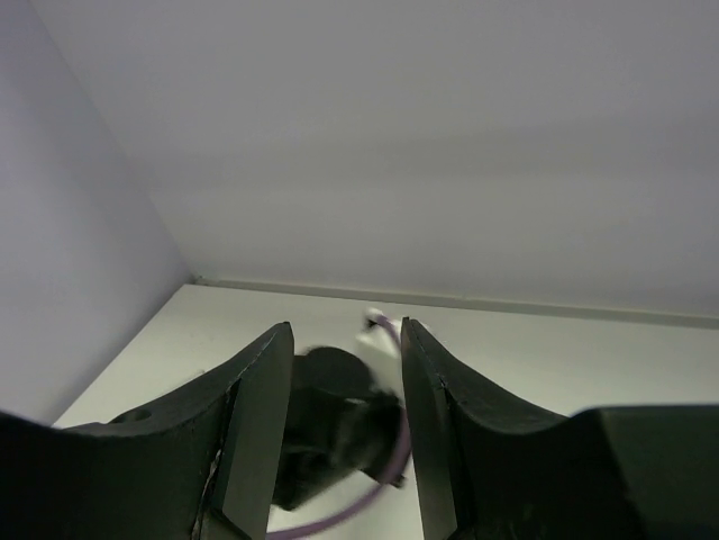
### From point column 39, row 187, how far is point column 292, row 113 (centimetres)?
43.3 centimeters or so.

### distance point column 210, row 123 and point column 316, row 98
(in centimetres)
Looks like 20.7 centimeters.

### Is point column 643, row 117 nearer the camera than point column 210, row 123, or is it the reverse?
Point column 643, row 117 is closer.

